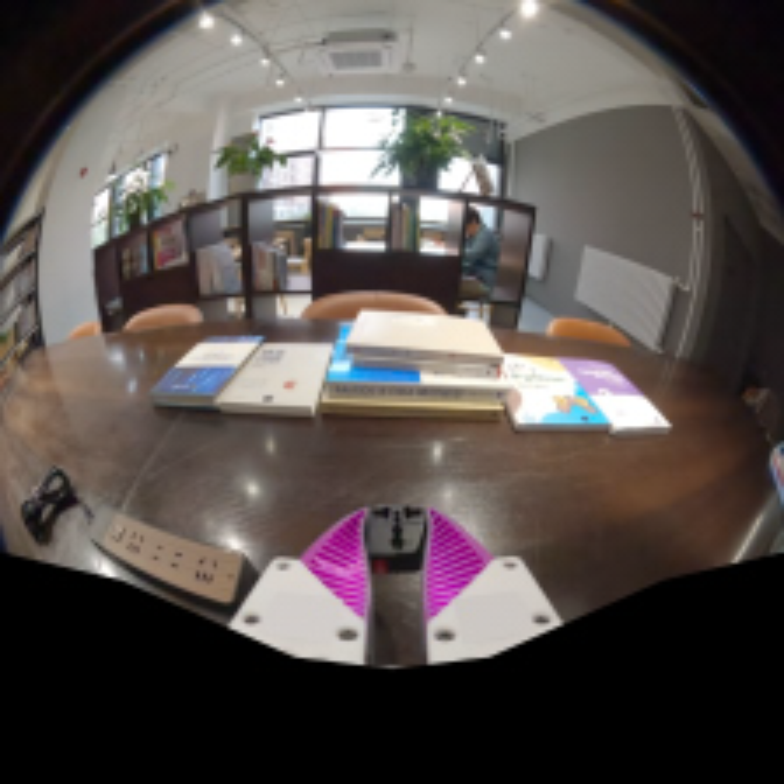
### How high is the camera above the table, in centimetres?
27.4

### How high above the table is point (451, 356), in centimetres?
8.0

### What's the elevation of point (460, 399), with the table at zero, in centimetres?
2.8

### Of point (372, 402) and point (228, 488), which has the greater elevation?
point (372, 402)

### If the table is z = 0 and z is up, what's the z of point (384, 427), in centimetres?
0.0

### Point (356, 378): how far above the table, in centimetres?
5.4

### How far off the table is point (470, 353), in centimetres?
8.6

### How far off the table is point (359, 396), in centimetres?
2.8

